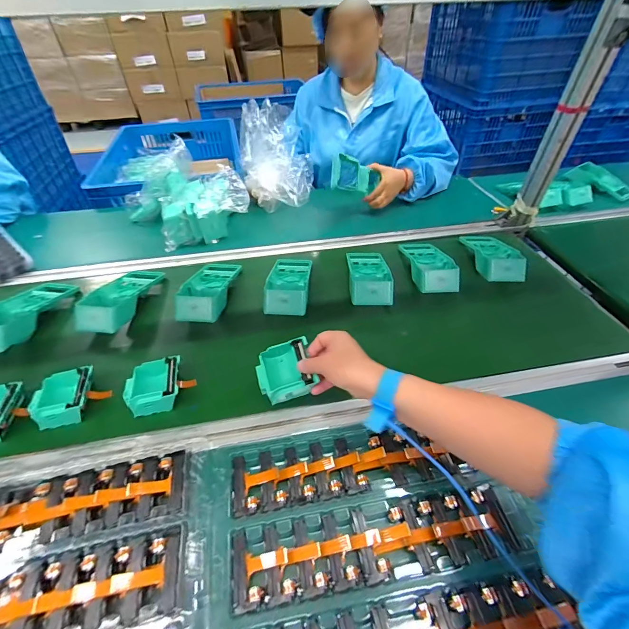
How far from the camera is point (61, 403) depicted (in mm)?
466

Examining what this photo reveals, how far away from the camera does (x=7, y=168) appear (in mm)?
914

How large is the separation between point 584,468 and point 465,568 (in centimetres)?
19.0

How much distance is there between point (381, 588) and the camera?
1.069ft

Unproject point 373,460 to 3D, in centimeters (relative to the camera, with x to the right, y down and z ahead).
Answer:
(7.6, 18.6, 41.3)

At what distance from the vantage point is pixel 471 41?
1.774 m

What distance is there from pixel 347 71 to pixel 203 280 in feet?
2.631

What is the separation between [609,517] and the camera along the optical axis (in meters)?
0.212

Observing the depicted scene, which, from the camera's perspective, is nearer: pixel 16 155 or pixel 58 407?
pixel 58 407

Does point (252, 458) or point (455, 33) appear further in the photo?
point (455, 33)

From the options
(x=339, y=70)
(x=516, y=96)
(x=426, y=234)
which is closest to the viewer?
(x=426, y=234)

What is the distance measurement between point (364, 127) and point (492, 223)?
490mm

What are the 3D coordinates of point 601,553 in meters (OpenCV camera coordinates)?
(0.190, 0.159, 0.214)

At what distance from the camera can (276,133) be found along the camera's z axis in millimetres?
932

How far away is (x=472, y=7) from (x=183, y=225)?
6.946 feet

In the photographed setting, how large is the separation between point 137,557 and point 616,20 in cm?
108.5

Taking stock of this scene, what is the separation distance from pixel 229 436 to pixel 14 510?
237mm

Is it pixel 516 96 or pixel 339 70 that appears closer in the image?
pixel 339 70

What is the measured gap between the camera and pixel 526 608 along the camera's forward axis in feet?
1.027

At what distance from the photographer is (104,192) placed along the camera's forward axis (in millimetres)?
983

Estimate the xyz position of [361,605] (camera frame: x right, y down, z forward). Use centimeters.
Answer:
(4.6, 28.5, 31.7)

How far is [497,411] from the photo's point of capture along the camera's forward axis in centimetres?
29.9

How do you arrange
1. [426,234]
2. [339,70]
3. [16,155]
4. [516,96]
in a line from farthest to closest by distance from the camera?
[516,96] > [16,155] > [339,70] > [426,234]
